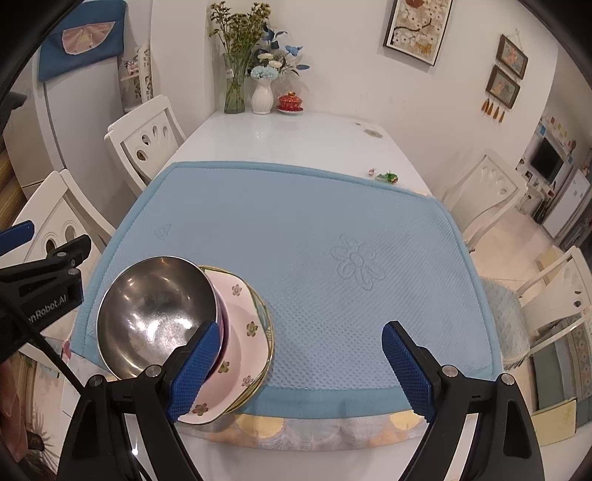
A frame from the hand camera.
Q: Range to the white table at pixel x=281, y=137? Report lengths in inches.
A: 24.4 in
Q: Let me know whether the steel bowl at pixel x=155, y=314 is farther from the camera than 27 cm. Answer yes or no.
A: no
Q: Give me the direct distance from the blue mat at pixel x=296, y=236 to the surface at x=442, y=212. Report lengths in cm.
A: 38.6 cm
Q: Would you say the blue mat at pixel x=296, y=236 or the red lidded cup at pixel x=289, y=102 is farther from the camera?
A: the red lidded cup
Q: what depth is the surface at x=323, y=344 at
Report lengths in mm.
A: 261 mm
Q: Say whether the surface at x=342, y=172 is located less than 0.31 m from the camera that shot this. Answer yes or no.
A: no
